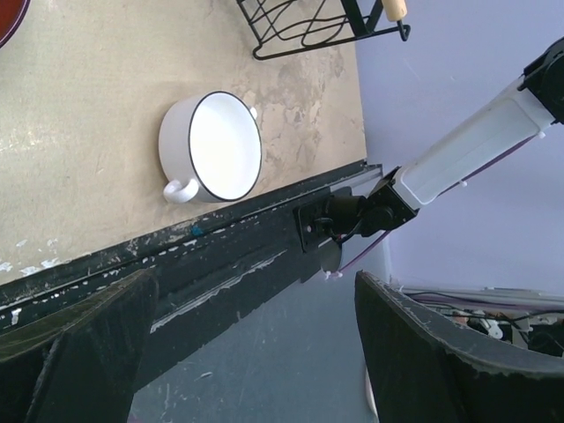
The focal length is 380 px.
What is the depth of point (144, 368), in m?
0.34
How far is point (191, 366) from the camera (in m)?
0.39
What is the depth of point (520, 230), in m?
0.74
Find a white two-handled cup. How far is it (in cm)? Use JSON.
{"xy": [210, 138], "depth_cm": 39.9}
